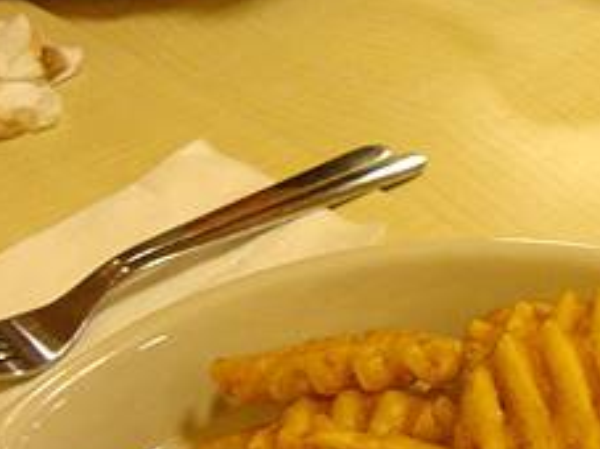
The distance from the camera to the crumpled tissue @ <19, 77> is 26.4 inches.
